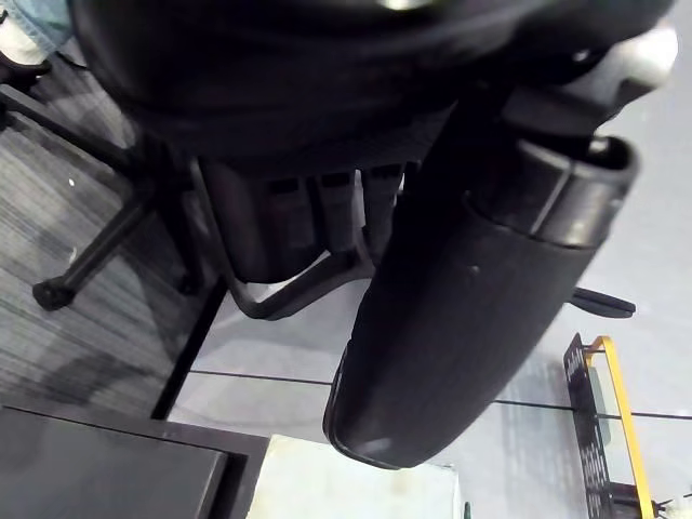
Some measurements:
The camera's distance to the surface at x=242, y=383 comes out to 35 in.
Between the surface at x=253, y=495 and the surface at x=434, y=357, the lens is nearest to the surface at x=434, y=357.
Depth comparison of the surface at x=629, y=448 and the surface at x=435, y=416: the farther is the surface at x=629, y=448.
Of the surface at x=15, y=300 and the surface at x=171, y=484, the one nearer the lens is the surface at x=171, y=484.
